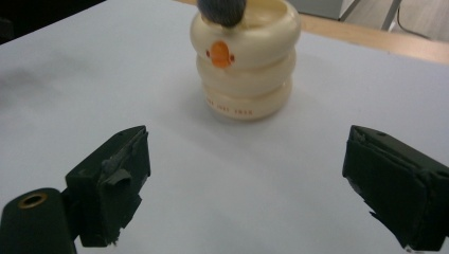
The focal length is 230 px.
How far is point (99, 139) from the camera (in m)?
0.260
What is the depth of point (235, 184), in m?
0.207
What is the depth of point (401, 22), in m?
1.558
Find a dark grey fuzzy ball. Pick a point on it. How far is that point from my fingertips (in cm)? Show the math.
Where the fingertips would meet: at (242, 140), depth ≈ 11.2 cm
Dark grey fuzzy ball: at (223, 12), depth ≈ 15.9 cm
Forward = object depth - fingertip depth = 15.9 - 11.2 = 4.7 cm
Right of the fingertips ≈ -0.9 cm
Down from the fingertips ≈ -8.6 cm
Distance = sqrt(forward^2 + right^2 + down^2) = sqrt(4.7^2 + (-0.9)^2 + (-8.6)^2) = 9.8 cm
